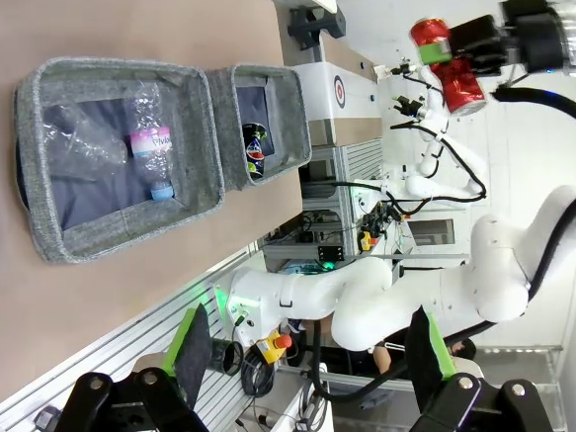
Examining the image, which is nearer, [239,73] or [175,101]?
[175,101]

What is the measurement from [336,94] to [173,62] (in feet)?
4.46

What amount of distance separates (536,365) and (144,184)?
12.945ft

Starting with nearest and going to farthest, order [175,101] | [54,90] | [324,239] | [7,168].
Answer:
[7,168], [54,90], [175,101], [324,239]

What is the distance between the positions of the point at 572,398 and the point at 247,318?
3.36m

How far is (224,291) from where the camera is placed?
2.923ft

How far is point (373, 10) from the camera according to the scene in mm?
2966

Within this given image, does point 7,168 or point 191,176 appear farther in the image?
point 191,176

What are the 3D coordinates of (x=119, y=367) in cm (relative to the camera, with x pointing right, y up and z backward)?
(-32.7, -28.8, -59.6)

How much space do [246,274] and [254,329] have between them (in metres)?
0.15

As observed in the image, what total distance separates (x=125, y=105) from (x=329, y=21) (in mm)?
2946

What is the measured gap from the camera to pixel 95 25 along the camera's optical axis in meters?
0.41

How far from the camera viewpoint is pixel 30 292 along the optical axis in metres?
0.34

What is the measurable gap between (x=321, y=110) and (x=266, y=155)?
102.8 centimetres

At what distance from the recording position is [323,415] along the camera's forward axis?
1.20 m

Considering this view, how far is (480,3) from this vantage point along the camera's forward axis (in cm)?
249.4

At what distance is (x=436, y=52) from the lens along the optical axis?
35.9cm

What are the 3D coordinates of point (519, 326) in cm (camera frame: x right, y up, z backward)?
(241.6, -113.3, -307.7)

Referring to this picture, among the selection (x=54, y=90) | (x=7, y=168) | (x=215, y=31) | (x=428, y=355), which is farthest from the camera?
(x=215, y=31)

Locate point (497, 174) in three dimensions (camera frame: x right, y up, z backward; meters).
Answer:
(1.893, 0.392, -2.861)

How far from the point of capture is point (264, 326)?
904 mm

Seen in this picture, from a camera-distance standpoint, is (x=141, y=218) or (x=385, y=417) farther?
(x=385, y=417)

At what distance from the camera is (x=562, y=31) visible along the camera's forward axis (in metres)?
0.27
